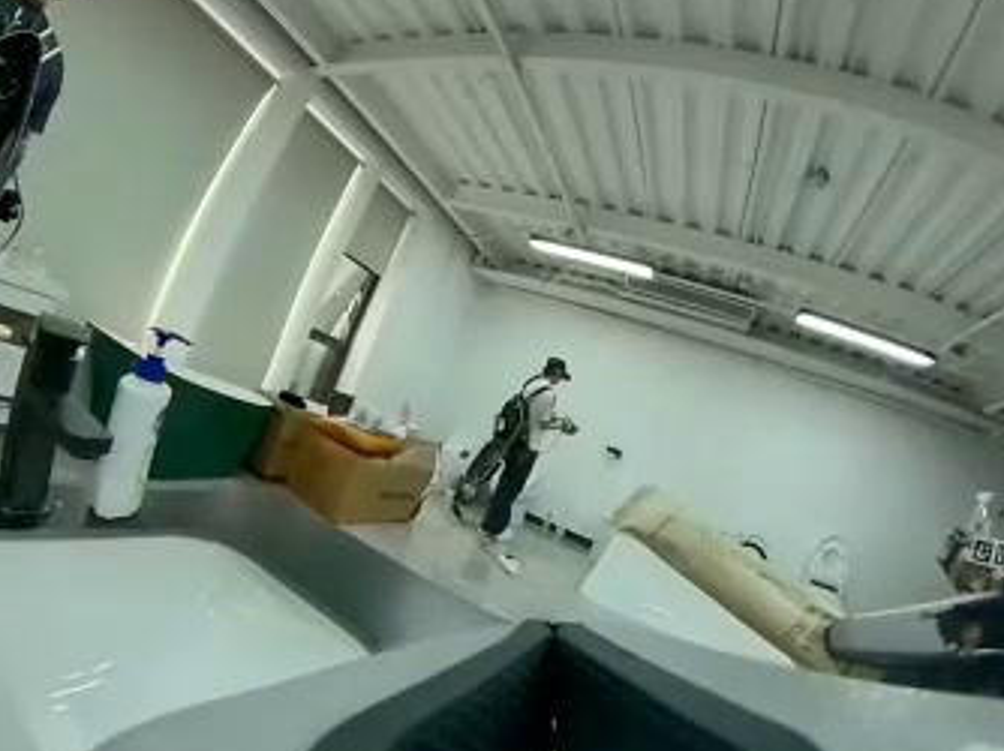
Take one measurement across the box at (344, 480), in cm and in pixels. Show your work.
Actual size ≈ 93.5 cm
Opposite edges: (290, 476), (425, 486)
Size in pixels = sqrt((425 - 290)^2 + (486 - 476)^2) = 135 px
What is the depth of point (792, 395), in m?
4.390
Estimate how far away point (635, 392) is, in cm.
479.0
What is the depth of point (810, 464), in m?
4.242
